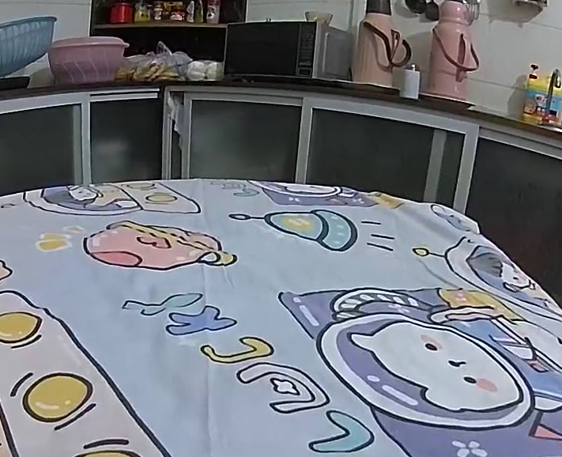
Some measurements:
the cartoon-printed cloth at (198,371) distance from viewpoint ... 31 cm
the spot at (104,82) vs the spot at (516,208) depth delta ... 45 cm
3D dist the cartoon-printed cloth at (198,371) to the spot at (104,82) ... 179 cm
